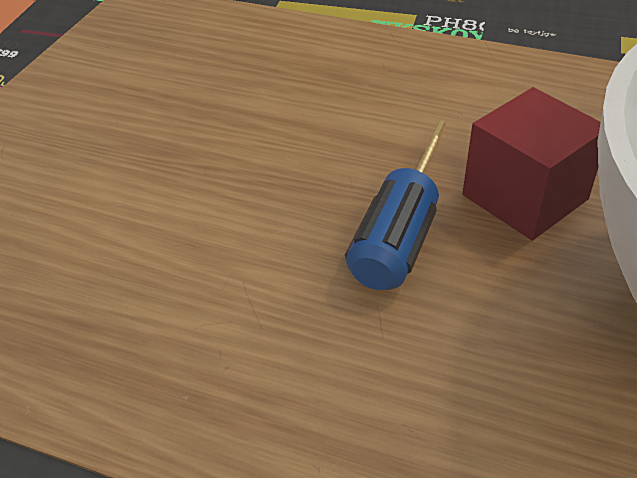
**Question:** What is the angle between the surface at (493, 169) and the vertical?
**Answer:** 0°

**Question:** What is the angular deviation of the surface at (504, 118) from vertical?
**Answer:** 90°

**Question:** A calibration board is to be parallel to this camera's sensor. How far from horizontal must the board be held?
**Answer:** 45°

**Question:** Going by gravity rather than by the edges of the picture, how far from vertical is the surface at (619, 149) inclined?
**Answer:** 90°

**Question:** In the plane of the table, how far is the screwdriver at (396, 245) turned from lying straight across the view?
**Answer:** 68°

